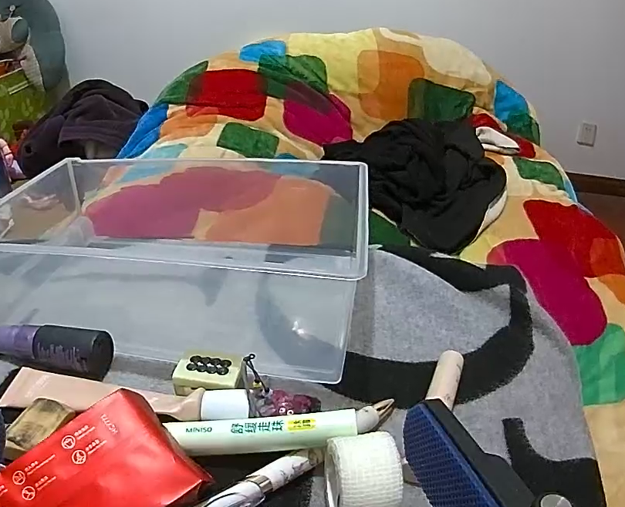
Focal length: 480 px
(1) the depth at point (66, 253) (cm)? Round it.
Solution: 23 centimetres
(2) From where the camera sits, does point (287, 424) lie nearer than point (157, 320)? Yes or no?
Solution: yes
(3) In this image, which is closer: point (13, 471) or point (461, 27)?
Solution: point (13, 471)
